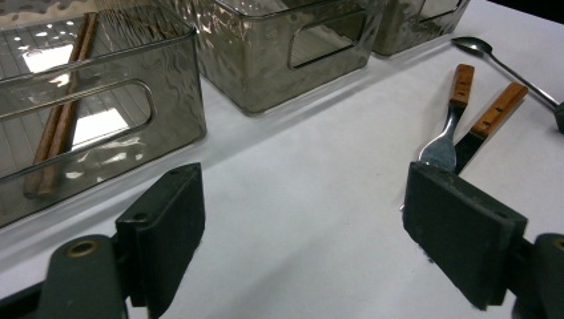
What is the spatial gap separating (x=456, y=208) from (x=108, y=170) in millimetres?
177

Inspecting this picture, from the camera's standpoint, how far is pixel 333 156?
20.6 cm

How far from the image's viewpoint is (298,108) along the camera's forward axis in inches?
9.46

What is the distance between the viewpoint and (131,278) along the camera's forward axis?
65 millimetres

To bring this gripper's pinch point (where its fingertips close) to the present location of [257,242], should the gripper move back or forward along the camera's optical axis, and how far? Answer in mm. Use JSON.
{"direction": "forward", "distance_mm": 44}

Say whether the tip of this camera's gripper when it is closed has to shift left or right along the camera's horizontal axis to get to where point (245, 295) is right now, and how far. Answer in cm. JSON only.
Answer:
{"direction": "left", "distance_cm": 2.7}

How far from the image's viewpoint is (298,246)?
158 mm

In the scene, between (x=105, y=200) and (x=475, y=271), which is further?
(x=105, y=200)

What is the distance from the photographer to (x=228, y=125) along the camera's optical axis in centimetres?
22.0

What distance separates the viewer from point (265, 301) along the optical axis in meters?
0.137

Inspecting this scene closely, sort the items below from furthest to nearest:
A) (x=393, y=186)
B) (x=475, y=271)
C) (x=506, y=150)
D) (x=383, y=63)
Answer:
(x=383, y=63), (x=506, y=150), (x=393, y=186), (x=475, y=271)

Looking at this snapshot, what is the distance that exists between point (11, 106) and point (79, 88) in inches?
1.00

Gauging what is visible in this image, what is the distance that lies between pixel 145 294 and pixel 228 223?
98 millimetres

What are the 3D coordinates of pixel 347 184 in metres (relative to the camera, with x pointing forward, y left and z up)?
(0.189, -0.043, -0.016)

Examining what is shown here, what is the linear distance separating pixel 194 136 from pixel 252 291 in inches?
4.34

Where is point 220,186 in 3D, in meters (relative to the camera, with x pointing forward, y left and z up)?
(0.181, 0.039, -0.017)

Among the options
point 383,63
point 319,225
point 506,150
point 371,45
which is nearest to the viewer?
point 319,225

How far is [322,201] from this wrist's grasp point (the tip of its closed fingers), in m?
0.069

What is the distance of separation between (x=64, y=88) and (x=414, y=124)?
234 mm

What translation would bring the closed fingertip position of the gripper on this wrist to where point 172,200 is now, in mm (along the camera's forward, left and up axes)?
(-40, 38, -3)

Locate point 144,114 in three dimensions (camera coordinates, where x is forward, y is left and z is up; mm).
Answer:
(218, 104, 34)

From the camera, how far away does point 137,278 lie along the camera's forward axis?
0.066 m

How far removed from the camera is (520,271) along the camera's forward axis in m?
0.062

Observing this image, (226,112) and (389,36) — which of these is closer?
(226,112)

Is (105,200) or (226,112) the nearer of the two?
(105,200)

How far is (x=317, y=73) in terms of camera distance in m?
0.243

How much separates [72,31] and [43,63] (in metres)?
0.068
